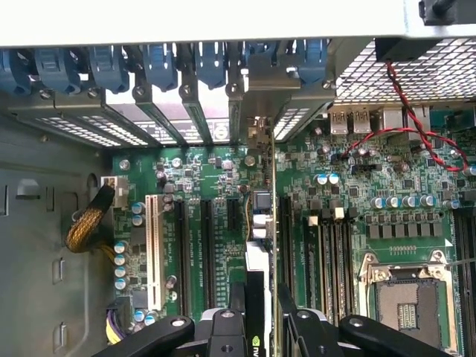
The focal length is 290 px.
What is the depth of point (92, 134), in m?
0.179
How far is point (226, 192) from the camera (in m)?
0.235
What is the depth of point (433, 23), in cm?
8.9
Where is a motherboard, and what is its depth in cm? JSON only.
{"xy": [372, 223], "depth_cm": 23.5}
